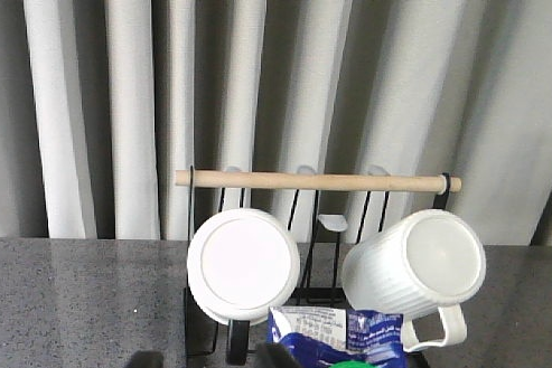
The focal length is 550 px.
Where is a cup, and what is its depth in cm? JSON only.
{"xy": [421, 267], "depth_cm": 41.5}
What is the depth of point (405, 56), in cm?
59.7
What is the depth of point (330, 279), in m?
0.65
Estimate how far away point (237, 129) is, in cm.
59.4
